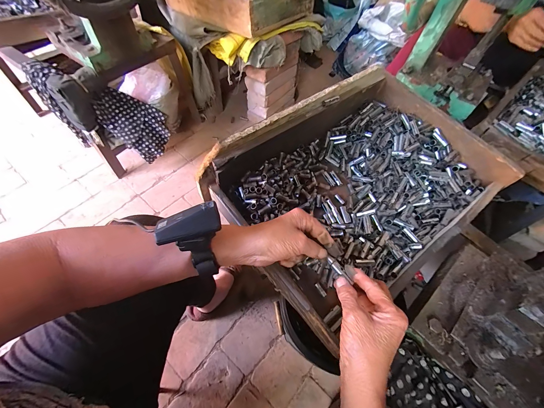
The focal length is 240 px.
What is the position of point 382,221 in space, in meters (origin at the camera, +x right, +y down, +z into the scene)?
(0.221, 0.034, 0.479)

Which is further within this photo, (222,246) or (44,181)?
(44,181)

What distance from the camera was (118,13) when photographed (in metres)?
0.62

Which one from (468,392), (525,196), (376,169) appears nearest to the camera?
(468,392)

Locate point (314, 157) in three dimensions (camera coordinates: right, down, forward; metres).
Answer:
(0.096, -0.106, 0.546)

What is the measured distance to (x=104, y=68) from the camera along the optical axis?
0.70m

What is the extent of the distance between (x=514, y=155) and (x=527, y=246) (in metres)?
0.36

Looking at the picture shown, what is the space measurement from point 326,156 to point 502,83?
0.72m

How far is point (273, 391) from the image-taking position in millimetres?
638

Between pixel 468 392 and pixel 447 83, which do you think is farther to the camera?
pixel 447 83

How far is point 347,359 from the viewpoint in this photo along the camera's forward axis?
0.843ft

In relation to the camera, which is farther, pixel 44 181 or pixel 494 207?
pixel 44 181

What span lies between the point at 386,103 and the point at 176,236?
22.56 inches

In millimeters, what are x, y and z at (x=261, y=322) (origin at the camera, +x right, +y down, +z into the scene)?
(-31, 356, 723)

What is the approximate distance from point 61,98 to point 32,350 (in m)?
0.68

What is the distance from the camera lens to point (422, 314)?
0.37 meters

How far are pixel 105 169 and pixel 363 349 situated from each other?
1.08m

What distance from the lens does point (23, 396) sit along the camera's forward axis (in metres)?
0.22

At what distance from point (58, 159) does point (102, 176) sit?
0.21 meters

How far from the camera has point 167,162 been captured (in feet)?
3.33

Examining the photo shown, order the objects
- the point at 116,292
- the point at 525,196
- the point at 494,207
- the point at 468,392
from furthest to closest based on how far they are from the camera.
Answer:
the point at 494,207, the point at 525,196, the point at 468,392, the point at 116,292

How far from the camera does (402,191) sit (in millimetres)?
491

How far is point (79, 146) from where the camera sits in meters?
1.02
